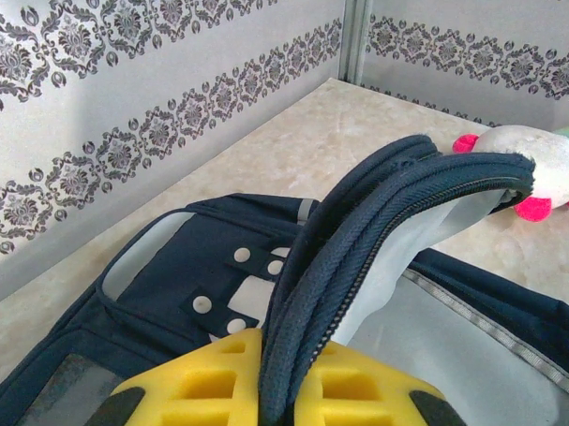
What is the true 3D distance from the backpack at pixel (190, 275) to the point at (64, 18)?
Roughly 261 mm.
need distance the point at (501, 225) to the point at (195, 105)
Roughly 416 mm.
Is the point at (353, 215) or is the backpack at pixel (190, 275) the farther one from the camera?
The backpack at pixel (190, 275).
